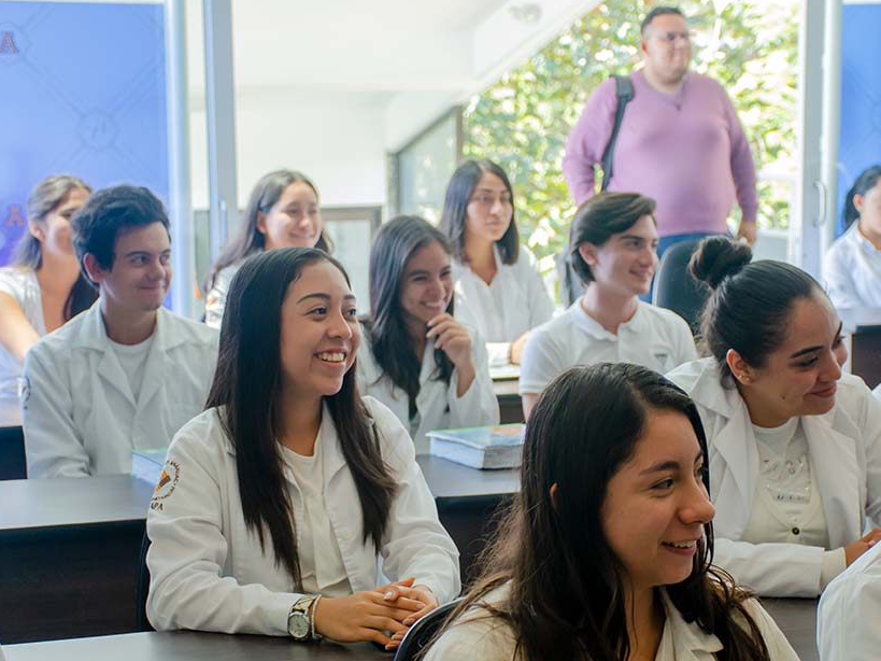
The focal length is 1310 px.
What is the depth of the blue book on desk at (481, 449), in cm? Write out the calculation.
Opposite edges: (428, 449), (523, 444)
Actual span ≈ 23.1 cm
Span in pixels = sqrt((523 - 428)^2 + (449 - 444)^2) = 95 px
Distance = focal length * actual span / span in pixels = 1310 * 23.1 / 95 = 318.5 cm
